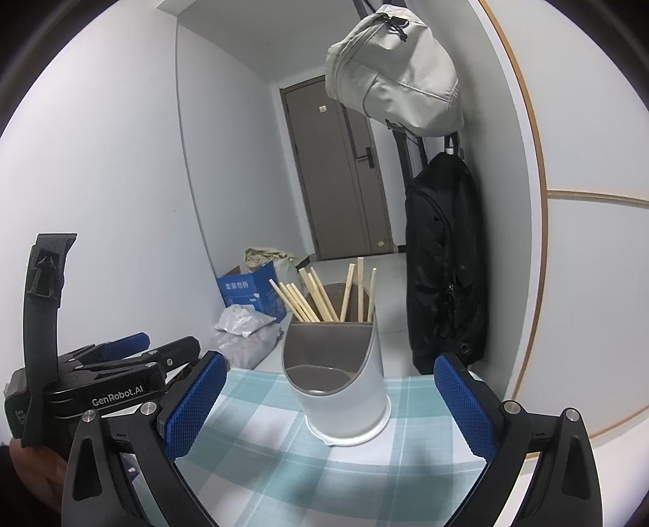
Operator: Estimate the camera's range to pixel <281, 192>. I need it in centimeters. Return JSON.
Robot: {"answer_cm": 222.9}
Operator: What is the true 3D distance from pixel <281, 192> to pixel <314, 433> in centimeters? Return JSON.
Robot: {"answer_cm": 226.0}
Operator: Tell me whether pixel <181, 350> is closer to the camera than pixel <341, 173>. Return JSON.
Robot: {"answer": true}
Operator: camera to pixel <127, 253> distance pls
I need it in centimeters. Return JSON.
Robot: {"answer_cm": 84.1}
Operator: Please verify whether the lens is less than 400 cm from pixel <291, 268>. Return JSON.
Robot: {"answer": true}
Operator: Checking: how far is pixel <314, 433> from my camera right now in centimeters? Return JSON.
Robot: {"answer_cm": 27.5}
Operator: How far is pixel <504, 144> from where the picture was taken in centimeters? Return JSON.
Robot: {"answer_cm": 20.8}
